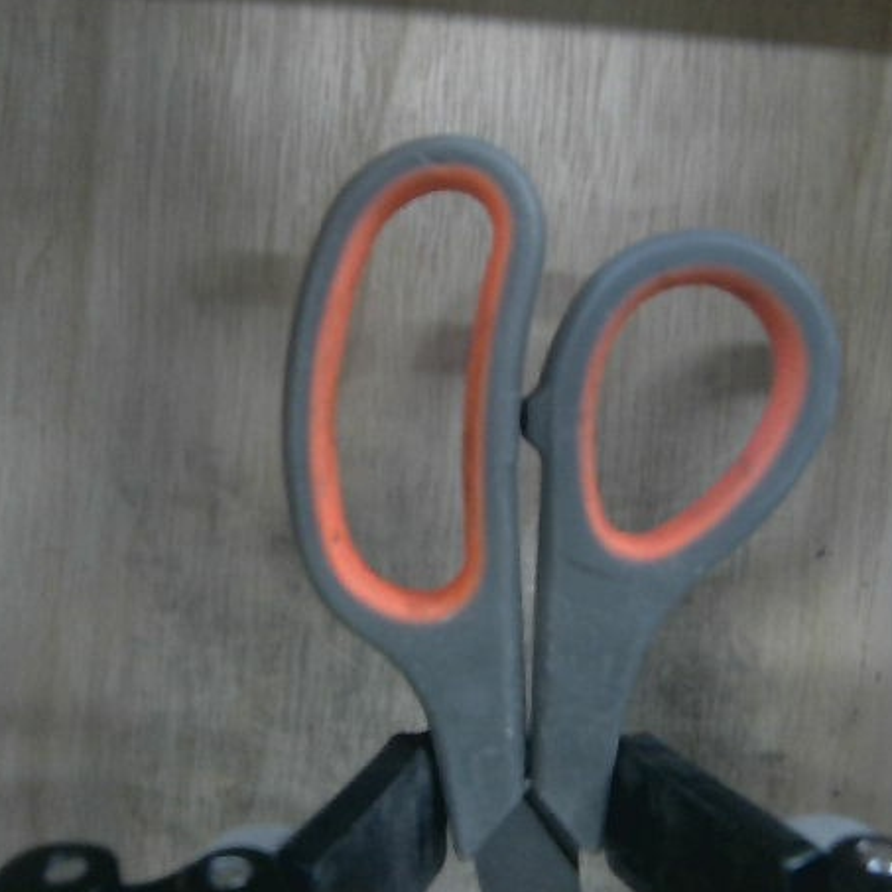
Straight-line distance, gripper fingertips to the scissors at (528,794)? In centimetres, please. Number only. 3.2
